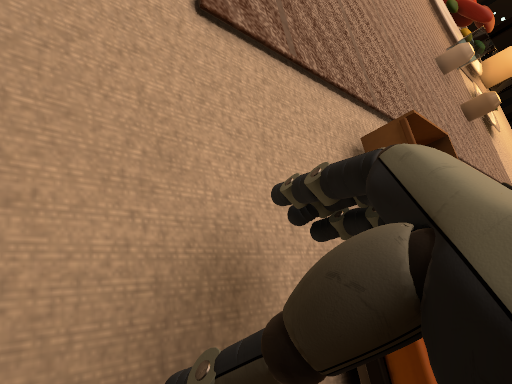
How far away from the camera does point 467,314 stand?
5.9 centimetres

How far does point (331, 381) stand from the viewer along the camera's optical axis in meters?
0.22

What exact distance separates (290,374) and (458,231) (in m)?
0.05

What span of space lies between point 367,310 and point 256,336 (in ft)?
0.11

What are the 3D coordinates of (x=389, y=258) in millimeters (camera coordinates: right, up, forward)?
(27, -13, 75)

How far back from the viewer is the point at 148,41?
222 millimetres

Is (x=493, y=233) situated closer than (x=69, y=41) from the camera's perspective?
Yes

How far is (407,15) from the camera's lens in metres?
0.86

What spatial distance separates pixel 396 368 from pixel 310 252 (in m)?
0.09

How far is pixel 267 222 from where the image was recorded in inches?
9.28

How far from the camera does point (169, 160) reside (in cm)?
19.8

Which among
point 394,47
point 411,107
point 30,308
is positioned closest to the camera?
point 30,308

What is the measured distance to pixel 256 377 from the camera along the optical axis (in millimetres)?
92

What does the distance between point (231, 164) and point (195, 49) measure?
86 mm

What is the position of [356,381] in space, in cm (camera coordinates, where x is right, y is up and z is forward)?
(6.4, -12.2, 23.8)

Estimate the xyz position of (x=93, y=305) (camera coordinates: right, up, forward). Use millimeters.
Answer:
(-63, -44, 144)

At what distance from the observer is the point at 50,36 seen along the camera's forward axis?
0.18 metres

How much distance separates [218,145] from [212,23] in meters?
0.11

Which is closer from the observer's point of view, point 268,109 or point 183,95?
point 183,95

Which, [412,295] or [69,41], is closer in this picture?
[412,295]

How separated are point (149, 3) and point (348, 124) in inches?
9.05

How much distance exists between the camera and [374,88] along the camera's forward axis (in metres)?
0.47

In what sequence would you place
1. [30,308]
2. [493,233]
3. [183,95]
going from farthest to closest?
[183,95] → [30,308] → [493,233]
